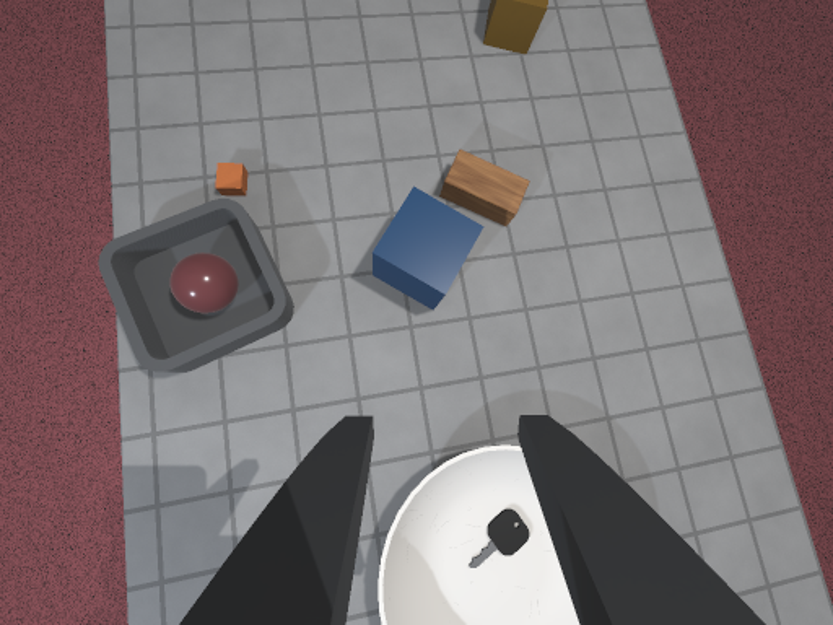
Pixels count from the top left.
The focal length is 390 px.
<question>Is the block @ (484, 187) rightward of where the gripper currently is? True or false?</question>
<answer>true</answer>
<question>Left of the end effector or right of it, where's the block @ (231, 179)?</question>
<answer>left</answer>
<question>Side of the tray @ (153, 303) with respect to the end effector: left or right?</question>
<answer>left</answer>
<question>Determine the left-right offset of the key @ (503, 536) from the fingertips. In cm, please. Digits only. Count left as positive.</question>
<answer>-5.5</answer>
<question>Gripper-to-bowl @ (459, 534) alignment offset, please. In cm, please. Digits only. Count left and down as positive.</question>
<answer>-2.3, 19.3</answer>
